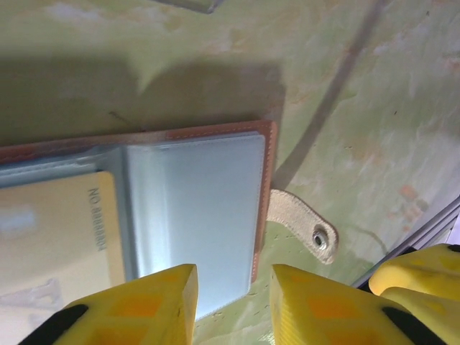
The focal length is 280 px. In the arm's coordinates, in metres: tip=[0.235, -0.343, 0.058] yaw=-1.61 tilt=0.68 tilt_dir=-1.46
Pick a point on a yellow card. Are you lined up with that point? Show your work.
Yellow card: at (57, 231)
Going straight down, the gripper lands at: (184, 217)
Error right in the picture ≈ -0.045 m
Error up in the picture ≈ 0.013 m (measured parallel to the ground, though from here the point appears below the landing spot)
Picture right, in the arm's axes = (cos(yaw), sin(yaw)) = (cos(-1.61), sin(-1.61)) = (-0.039, -0.999)
Picture up, in the arm's axes = (-sin(yaw), cos(yaw)) = (0.999, -0.039)
Move = error right · picture right + error up · picture up = -0.045 · (-0.039, -0.999) + 0.013 · (0.999, -0.039) = (0.015, 0.044) m
Goal = tip + move = (0.235, -0.343) + (0.015, 0.044) = (0.250, -0.299) m
Length of the move = √(0.015² + 0.044²) = 0.046 m
Lined up (within 0.02 m)? 0.046 ≥ 0.02, so no
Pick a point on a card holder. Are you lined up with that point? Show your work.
Card holder: at (194, 193)
Going straight down, the gripper lands at: (184, 217)
Error right in the picture ≈ 0.006 m
Error up in the picture ≈ 0.010 m
Picture right, in the arm's axes = (cos(yaw), sin(yaw)) = (cos(-1.61), sin(-1.61)) = (-0.039, -0.999)
Picture up, in the arm's axes = (-sin(yaw), cos(yaw)) = (0.999, -0.039)
Move = error right · picture right + error up · picture up = 0.006 · (-0.039, -0.999) + 0.010 · (0.999, -0.039) = (0.010, -0.006) m
Goal = tip + move = (0.235, -0.343) + (0.010, -0.006) = (0.245, -0.349) m
Length of the move = √(0.010² + (-0.006)²) = 0.012 m
Lined up (within 0.02 m)? 0.012 < 0.02, so yes
